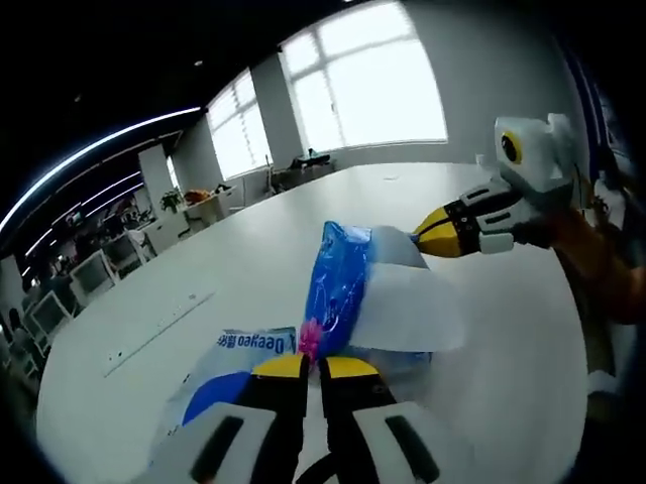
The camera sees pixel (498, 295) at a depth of 20cm.
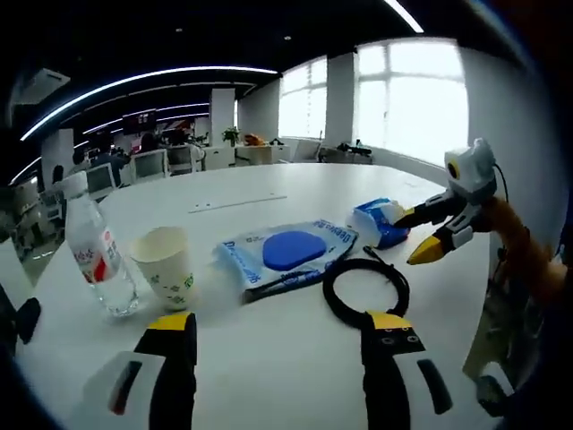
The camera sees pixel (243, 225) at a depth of 40cm.
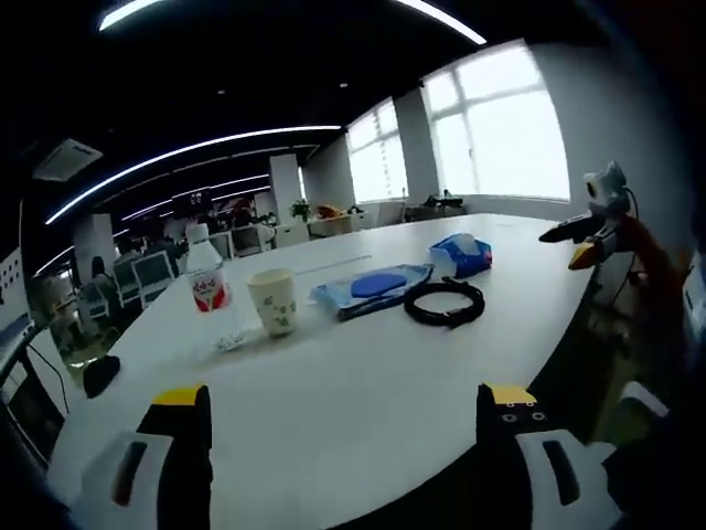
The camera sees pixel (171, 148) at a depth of 288cm.
